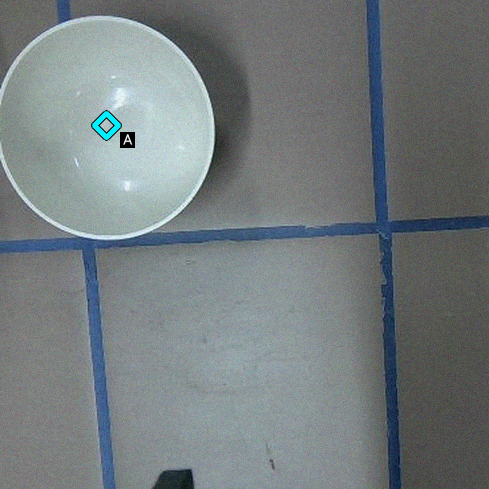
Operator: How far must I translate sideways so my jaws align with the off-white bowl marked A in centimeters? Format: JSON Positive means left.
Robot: {"left_cm": 19.2}
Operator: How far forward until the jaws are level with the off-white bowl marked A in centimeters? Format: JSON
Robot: {"answer_cm": 34.0}
